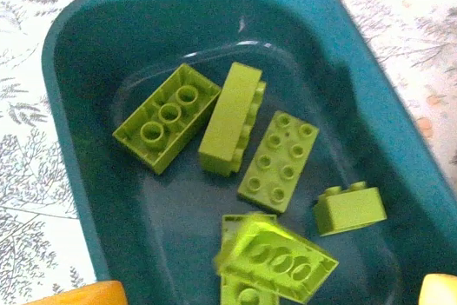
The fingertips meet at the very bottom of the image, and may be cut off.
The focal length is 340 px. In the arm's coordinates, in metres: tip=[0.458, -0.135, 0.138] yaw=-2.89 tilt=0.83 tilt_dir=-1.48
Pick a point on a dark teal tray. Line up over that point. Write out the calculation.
Dark teal tray: pixel (81, 41)
Going straight down, the gripper lands at: (241, 299)
Offset right in the image ≈ -0.091 m
Offset up in the image ≈ 0.128 m
Image right, in the arm's axes = (cos(yaw), sin(yaw)) = (cos(-2.89), sin(-2.89)) = (-0.969, -0.249)
Image up, in the arm's axes = (-sin(yaw), cos(yaw)) = (0.249, -0.969)
Move = offset right · image right + offset up · image up = -0.091 · (-0.969, -0.249) + 0.128 · (0.249, -0.969) = (0.120, -0.101) m
New position = tip + move = (0.458, -0.135) + (0.120, -0.101) = (0.578, -0.236) m
Length of the move = √(0.120² + (-0.101)²) = 0.157 m
Lined up already (within 0.02 m)? 0.157 ≥ 0.02, so no
